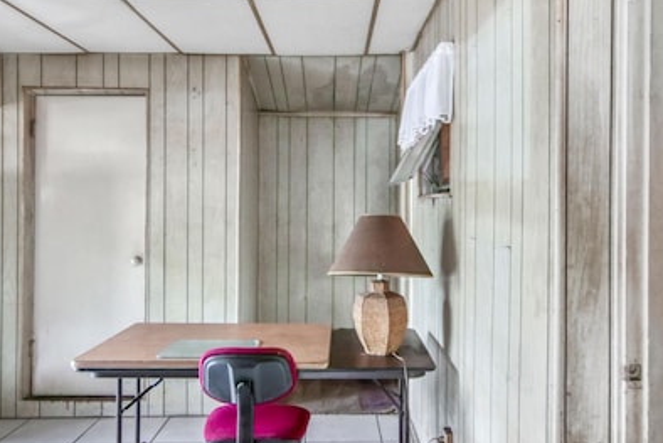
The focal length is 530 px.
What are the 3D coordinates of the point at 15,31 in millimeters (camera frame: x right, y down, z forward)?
(-1798, -1090, 3020)

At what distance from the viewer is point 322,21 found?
9.15 ft

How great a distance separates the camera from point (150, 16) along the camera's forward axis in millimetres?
2764

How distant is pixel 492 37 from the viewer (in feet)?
5.46

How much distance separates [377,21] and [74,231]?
2.44 m

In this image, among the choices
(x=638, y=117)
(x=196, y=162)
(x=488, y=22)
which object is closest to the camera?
(x=638, y=117)

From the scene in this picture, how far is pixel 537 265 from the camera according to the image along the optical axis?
1293 mm

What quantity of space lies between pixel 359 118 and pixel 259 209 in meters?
1.13

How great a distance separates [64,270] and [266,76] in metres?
1.94

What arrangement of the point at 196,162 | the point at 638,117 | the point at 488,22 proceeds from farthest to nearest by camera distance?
the point at 196,162, the point at 488,22, the point at 638,117

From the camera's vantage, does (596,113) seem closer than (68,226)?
Yes

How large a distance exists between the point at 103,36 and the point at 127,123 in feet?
2.20

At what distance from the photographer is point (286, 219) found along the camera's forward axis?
4.49 m

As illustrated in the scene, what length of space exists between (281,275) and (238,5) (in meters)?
2.45

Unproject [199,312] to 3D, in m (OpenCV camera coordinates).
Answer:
(-0.87, 0.59, 3.58)

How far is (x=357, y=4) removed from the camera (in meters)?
2.53

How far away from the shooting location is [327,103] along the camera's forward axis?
428cm

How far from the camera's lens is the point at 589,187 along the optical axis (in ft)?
3.65

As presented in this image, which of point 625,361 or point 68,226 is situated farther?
point 68,226

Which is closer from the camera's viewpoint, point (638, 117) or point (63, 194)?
point (638, 117)

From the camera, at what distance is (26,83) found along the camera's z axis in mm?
3543

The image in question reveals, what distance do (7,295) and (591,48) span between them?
3770 mm

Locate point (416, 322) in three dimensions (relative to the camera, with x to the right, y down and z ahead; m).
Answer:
(0.53, 0.62, 3.33)
